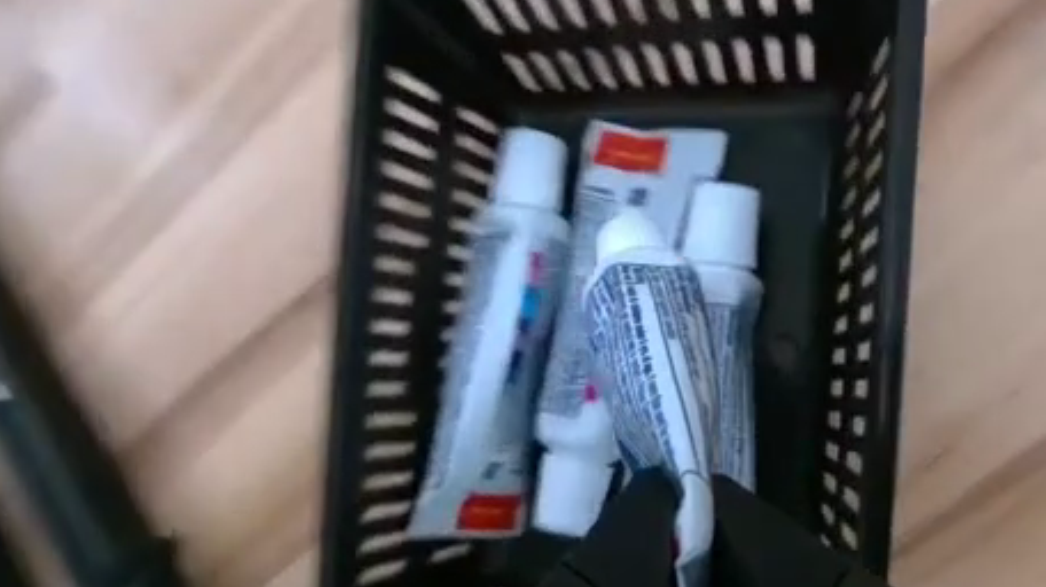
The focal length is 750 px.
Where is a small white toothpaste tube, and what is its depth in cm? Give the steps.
Pixel: (471, 491)
Edge pixels: (463, 537), (550, 136)
Apparent span = sqrt((550 - 463)^2 + (537 - 136)^2) = 410 px
Real span ≈ 9.9 cm
Depth = focal length * real span / apparent span = 750 * 9.9 / 410 = 18.1 cm
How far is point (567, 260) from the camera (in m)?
0.180
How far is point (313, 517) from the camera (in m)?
0.219
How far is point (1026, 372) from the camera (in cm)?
16.5
